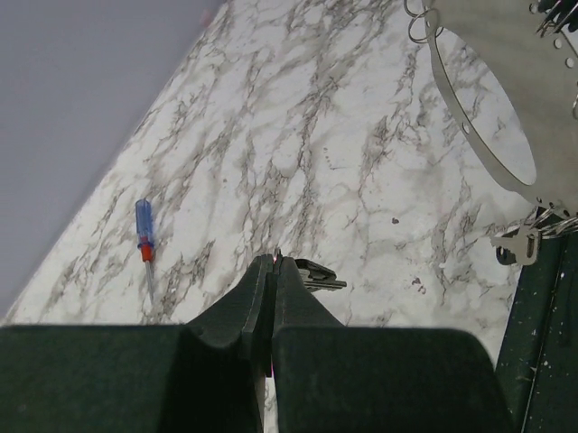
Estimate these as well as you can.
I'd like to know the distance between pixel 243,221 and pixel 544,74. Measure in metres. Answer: Approximately 0.411m
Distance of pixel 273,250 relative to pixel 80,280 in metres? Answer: Approximately 0.348m
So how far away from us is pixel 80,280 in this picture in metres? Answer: Approximately 0.582m
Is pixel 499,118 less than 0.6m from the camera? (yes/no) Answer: Yes
